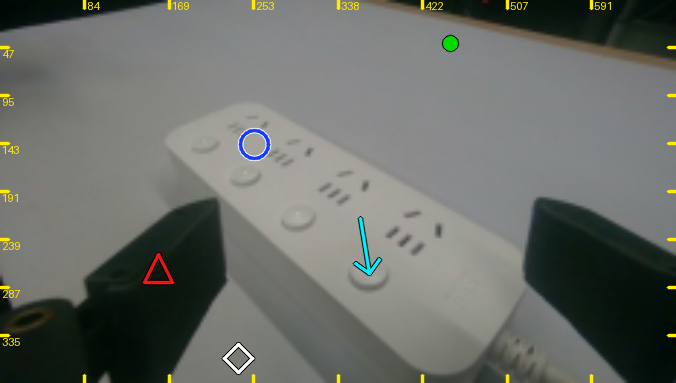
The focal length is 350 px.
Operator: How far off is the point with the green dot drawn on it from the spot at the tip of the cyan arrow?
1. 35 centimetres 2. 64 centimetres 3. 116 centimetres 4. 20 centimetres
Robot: 1.
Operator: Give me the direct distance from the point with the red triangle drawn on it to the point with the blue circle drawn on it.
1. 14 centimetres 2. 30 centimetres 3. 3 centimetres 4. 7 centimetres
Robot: 1.
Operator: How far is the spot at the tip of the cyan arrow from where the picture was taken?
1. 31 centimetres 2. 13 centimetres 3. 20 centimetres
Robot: 2.
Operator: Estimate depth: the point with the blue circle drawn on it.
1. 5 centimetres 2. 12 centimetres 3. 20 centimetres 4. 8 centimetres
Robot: 3.
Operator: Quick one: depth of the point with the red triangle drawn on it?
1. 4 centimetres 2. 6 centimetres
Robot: 2.
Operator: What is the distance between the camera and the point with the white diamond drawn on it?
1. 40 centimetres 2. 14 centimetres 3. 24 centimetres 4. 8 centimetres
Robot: 2.
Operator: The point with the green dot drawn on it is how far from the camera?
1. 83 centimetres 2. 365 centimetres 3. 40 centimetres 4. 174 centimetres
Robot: 3.
